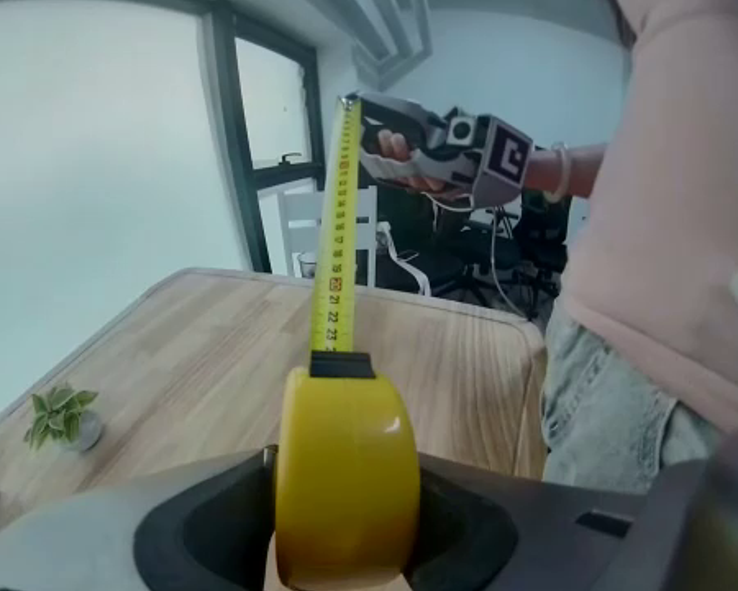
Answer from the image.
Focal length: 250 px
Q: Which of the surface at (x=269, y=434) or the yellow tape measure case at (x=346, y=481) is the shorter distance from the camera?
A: The yellow tape measure case at (x=346, y=481) is closer.
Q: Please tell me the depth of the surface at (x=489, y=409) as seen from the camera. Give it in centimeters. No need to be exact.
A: 24 cm, roughly.
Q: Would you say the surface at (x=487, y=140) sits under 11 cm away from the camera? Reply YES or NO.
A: NO
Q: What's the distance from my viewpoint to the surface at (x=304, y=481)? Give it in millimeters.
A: Depth: 56 mm.
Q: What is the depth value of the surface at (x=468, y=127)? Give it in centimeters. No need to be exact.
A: The surface at (x=468, y=127) sits about 21 cm away.
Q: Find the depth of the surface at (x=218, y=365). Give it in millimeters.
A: Estimated at 265 mm.
